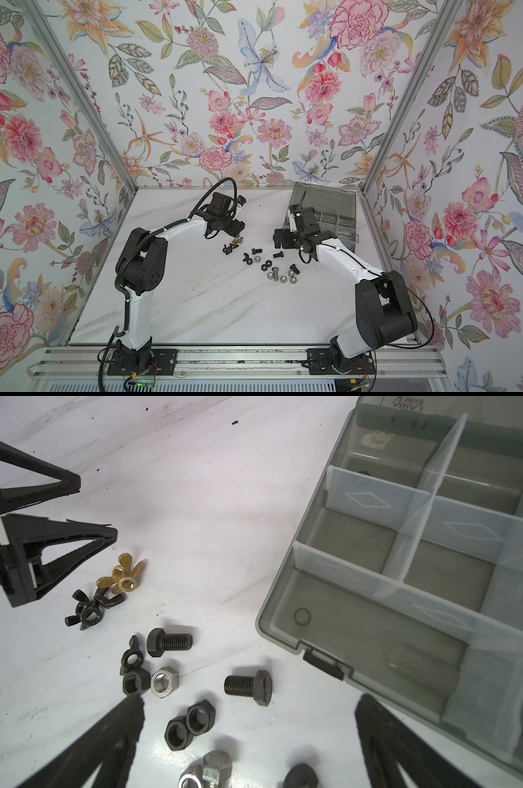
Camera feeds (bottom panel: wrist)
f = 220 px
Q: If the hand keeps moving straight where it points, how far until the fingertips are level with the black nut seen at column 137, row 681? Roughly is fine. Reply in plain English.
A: That'd be 10 centimetres.
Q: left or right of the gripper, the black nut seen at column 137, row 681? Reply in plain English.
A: It's left for the black nut seen at column 137, row 681.
